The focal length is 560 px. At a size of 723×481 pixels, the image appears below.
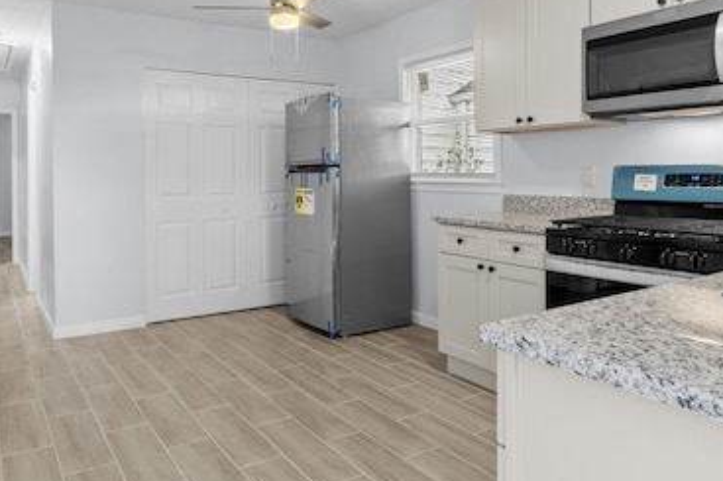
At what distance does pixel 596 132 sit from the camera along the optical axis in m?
3.24

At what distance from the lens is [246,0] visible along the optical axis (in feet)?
13.1

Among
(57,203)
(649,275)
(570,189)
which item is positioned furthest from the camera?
(57,203)

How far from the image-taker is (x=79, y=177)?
4123 mm

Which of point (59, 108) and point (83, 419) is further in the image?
point (59, 108)

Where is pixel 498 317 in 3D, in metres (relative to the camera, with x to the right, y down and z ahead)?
(0.73, 0.40, 3.15)

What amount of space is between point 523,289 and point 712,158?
43.2 inches

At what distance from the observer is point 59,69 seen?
3952 mm

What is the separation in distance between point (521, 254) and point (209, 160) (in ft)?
9.42

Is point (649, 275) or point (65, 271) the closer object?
point (649, 275)

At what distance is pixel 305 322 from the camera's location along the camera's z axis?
456cm

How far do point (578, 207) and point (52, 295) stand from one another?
382 cm

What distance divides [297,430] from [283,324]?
1891 mm

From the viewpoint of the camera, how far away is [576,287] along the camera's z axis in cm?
273

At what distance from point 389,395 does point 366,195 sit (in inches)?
63.1

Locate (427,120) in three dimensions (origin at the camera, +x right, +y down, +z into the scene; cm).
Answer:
(52, -97, 442)

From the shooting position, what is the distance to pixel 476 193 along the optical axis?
158 inches

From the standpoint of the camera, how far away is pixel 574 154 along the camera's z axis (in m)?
3.37

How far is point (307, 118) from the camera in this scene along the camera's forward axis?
14.2 feet

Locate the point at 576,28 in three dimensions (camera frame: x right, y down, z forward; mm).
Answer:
(1117, -1115, 2877)

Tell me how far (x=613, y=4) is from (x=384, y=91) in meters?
2.33

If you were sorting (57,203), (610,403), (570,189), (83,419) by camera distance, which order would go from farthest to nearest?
(57,203)
(570,189)
(83,419)
(610,403)

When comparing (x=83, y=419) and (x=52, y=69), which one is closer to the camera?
(x=83, y=419)
